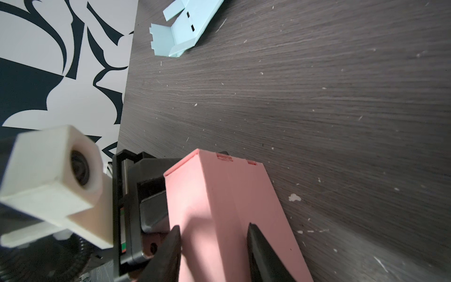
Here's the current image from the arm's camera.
Question: Let me know the depth of the pink box at column 221, row 194. Answer in a sentence.
Answer: The pink box at column 221, row 194 sits about 0.096 m away.

Question: How much do the fingers need to go left or right to get in line with the pink box at column 221, row 194? Tell me briefly.
Answer: Best guess: 0.002 m to the right.

